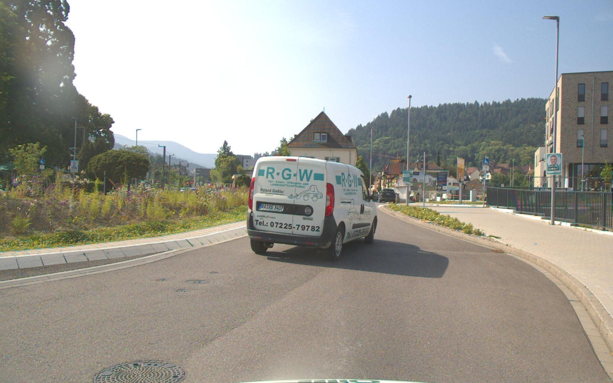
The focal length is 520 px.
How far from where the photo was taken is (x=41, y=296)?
6.43 metres

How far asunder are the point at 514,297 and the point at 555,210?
50.2 feet

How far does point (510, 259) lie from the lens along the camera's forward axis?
10861 mm

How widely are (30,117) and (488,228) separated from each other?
147ft

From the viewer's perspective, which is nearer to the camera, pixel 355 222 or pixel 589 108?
pixel 355 222

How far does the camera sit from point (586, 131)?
7254 cm

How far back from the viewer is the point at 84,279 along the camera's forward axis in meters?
7.45

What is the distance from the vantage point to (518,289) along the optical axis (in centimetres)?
773

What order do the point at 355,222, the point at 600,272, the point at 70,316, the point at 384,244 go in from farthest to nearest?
the point at 384,244 > the point at 355,222 > the point at 600,272 > the point at 70,316

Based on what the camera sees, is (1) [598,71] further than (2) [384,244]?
Yes

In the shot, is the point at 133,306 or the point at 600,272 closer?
the point at 133,306

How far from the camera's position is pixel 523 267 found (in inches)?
390

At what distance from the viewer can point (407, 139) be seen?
30.2m

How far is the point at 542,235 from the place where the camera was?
15.3 m

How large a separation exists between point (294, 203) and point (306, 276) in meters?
1.51

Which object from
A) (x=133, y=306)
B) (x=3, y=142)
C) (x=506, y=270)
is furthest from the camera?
(x=3, y=142)

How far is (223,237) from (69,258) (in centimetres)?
396

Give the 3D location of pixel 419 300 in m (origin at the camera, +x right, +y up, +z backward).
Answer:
(1.43, -1.42, -6.84)

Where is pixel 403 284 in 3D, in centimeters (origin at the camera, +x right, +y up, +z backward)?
(139, -139, -781)

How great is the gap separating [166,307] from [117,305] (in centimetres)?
59

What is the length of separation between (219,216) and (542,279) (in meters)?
11.5

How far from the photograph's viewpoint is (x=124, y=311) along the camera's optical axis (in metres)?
5.92

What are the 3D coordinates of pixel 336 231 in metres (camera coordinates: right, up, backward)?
(0.46, -0.76, -9.54)
